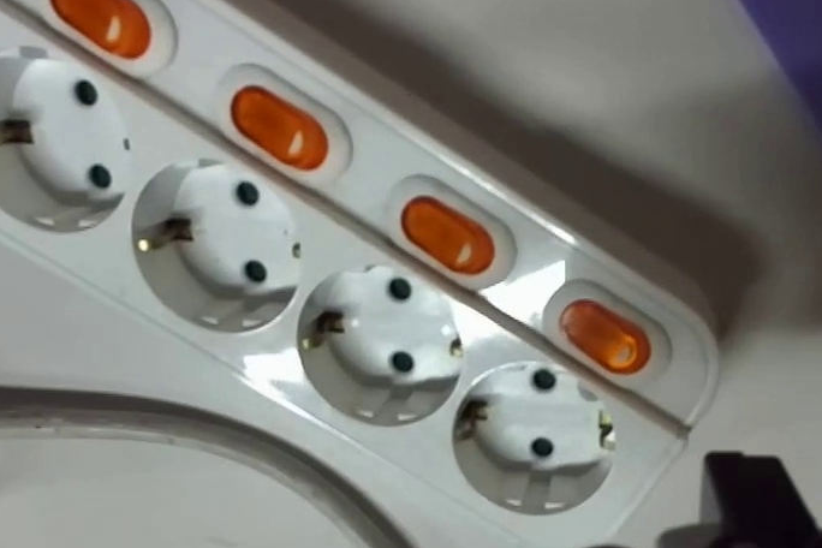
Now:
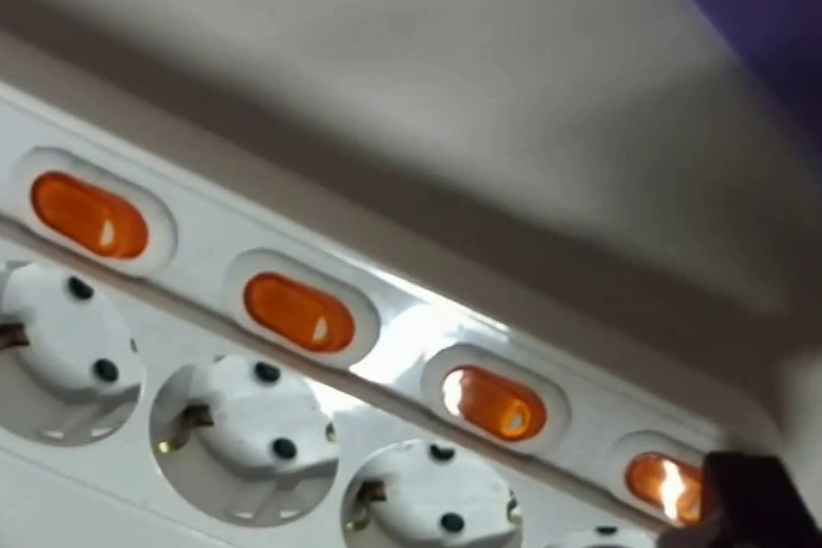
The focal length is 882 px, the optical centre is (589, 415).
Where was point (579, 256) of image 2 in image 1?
[547, 127]
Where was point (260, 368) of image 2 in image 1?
[240, 188]
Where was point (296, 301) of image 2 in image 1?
[277, 115]
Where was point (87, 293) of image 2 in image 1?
[91, 99]
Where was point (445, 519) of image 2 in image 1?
[396, 357]
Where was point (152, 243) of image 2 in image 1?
[153, 46]
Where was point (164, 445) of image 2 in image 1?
[143, 243]
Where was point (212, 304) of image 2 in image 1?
[202, 113]
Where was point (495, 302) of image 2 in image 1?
[460, 146]
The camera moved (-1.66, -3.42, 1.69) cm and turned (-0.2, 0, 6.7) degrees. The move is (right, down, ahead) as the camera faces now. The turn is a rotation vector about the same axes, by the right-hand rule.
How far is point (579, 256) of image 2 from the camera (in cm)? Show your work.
In image 1: (547, 127)
Lens distortion: small
Corrected for the turn = (547, 127) rotated by (0.2, 0, -6.7) degrees = (513, 130)
Parallax in y = 130 - 256 = -126 px
Pixels from centre = 130 - 415 = -285 px
Depth = (focal length * move down - pixels from centre * move ahead) / parallax = (882 * (-3.42) - (-285) * 1.69) / (-126) = (-3016.44 - (-481.65)) / (-126) = -2534.79 / (-126) = 20.1 cm
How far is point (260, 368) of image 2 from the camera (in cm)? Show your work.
In image 1: (240, 188)
Lens distortion: small
Corrected for the turn = (240, 188) rotated by (0.2, 0, -6.7) degrees = (215, 227)
Parallax in y = 227 - 368 = -141 px
Pixels from centre = 227 - 415 = -188 px
Depth = (focal length * move down - pixels from centre * move ahead) / parallax = (882 * (-3.42) - (-188) * 1.69) / (-141) = (-3016.44 - (-317.72)) / (-141) = -2698.72 / (-141) = 19.1 cm
